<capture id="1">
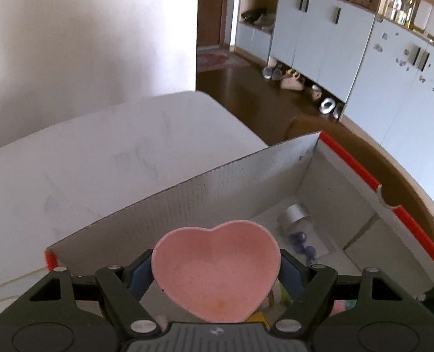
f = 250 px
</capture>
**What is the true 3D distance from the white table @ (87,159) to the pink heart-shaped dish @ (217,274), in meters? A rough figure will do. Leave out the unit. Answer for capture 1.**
0.30

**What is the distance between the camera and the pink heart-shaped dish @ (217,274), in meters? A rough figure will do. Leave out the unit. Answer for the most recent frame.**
0.13

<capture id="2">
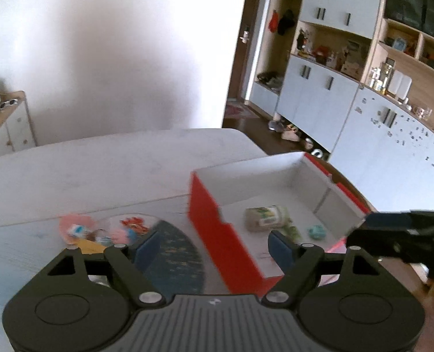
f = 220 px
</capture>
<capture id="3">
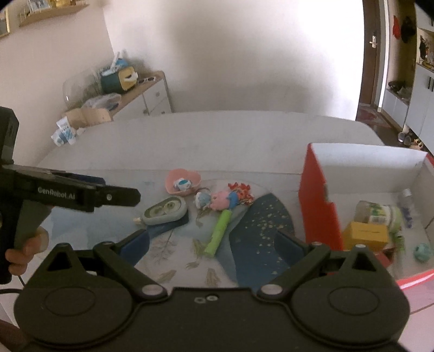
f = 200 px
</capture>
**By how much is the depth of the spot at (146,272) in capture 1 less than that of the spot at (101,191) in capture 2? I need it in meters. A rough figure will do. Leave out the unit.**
0.31

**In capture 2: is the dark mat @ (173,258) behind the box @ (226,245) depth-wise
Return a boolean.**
True

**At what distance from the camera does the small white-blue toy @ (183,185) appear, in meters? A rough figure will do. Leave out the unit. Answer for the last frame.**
0.36

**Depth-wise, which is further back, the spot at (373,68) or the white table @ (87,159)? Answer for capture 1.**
spot at (373,68)

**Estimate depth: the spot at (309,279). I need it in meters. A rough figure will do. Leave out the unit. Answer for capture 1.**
0.10

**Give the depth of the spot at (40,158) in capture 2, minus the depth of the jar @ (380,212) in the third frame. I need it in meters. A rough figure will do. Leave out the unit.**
0.24

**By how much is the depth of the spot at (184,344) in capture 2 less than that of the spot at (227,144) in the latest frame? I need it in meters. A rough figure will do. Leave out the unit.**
0.44

